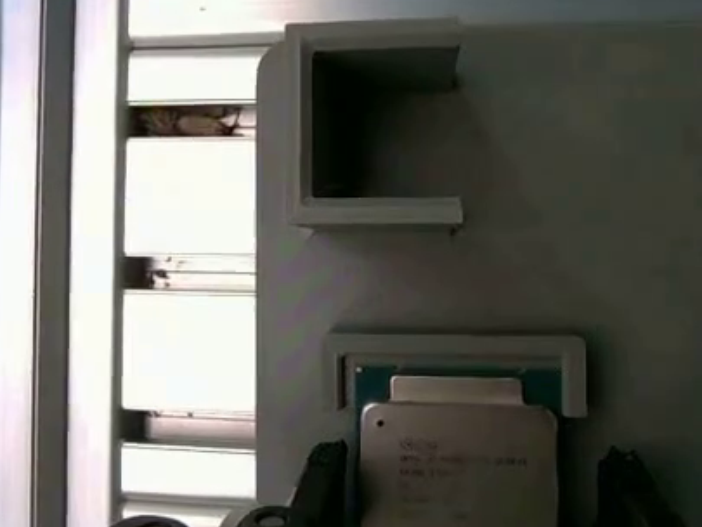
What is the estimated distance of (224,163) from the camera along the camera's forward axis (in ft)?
0.562

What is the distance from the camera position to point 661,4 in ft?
0.525

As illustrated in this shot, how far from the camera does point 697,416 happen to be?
15.6 cm

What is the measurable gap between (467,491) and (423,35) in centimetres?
9.6

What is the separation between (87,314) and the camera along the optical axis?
0.174 meters

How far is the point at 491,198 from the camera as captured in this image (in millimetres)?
157

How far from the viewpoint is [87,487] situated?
0.175 m

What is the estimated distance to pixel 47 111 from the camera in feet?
0.560

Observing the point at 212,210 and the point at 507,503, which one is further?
the point at 212,210

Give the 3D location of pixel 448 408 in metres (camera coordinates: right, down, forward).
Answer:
(0.021, 0.031, 0.153)

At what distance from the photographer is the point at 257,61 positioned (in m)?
0.169

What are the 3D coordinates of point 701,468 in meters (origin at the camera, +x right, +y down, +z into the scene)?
(0.078, 0.046, 0.158)

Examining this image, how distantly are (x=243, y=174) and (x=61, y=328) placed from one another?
0.202 ft

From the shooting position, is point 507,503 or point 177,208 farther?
point 177,208

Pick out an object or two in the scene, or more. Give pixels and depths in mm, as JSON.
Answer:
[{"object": "grey plastic holder block", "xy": [645, 227], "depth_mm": 156}]

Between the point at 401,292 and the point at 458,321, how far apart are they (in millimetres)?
15

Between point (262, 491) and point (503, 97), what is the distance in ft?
0.359
